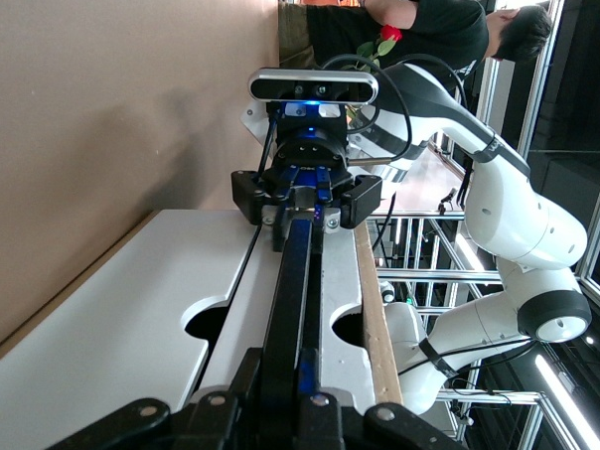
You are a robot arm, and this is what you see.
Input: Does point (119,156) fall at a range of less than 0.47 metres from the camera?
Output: yep
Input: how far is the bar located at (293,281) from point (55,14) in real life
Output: 0.23 metres
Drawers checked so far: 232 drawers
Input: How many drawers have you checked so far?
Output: 232 drawers
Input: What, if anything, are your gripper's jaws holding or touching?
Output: I can't tell for sure from this view whether my gripper is touching anything.
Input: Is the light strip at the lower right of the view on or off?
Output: It is on, glowing bright white.
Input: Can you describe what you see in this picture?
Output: A white robot arm with a camera and black gripper hardware faces the view beside white panels with rounded cutouts, with metal framing and a person in a dark top behind it, all seen turned on its side.
